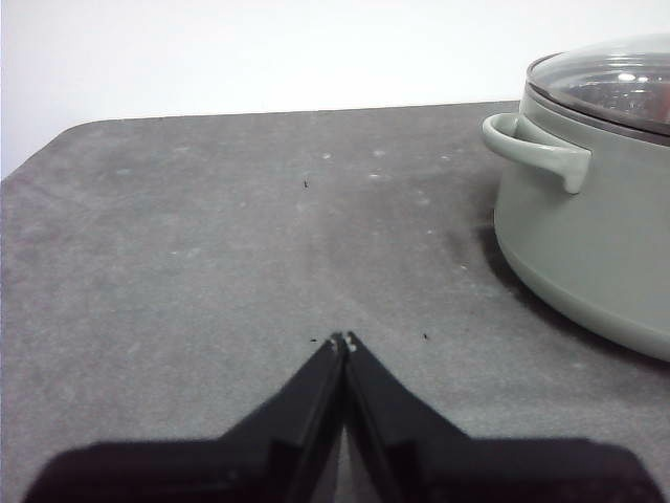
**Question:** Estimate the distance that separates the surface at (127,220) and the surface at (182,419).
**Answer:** ~26.0 centimetres

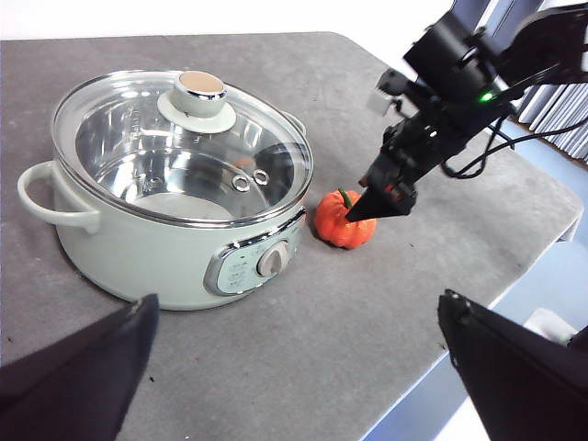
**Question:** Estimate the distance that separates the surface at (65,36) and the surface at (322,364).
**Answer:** ~72.8 centimetres

